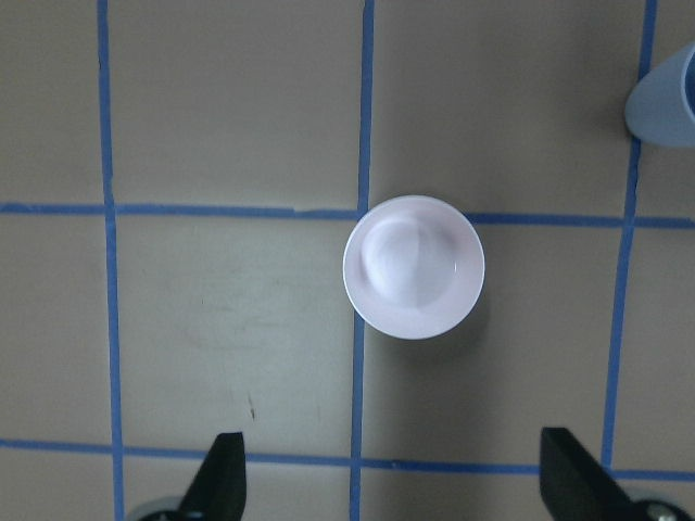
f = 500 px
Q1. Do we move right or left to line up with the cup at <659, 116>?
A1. Hmm, right.

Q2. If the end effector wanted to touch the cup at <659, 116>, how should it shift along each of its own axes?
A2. It's 9.1 in right, 5.7 in up and 10.2 in forward.

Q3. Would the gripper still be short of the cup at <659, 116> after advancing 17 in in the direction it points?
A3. No

